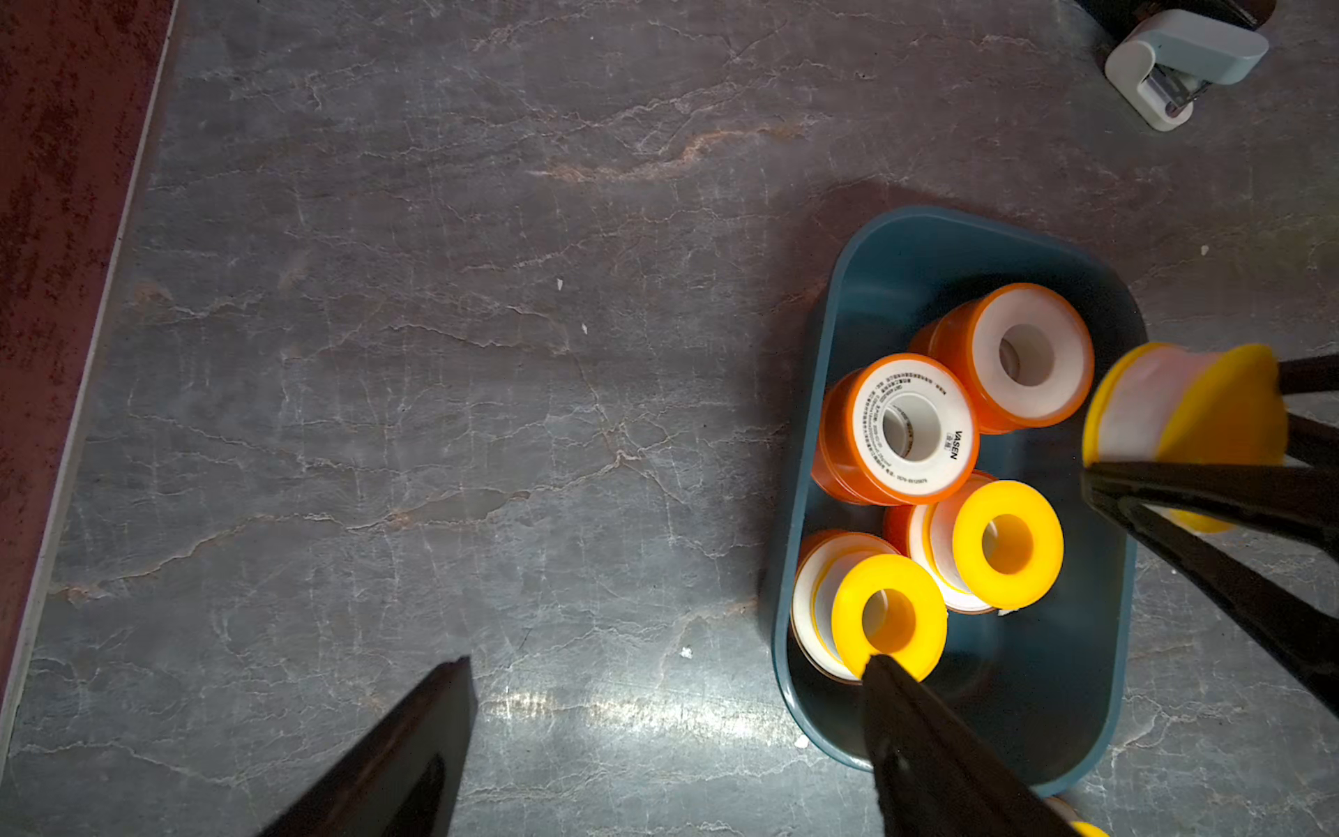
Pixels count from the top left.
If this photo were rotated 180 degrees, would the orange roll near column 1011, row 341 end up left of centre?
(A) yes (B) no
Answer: (A) yes
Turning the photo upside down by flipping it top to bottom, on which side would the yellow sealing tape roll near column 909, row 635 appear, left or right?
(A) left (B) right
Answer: (B) right
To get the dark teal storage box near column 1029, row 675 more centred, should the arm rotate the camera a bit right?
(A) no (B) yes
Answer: (B) yes
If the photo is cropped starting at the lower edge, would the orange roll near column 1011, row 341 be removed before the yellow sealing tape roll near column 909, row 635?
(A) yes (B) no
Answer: (B) no
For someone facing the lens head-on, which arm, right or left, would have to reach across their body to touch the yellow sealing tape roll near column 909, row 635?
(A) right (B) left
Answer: (A) right
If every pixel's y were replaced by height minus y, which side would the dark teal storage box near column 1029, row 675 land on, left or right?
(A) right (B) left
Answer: (A) right
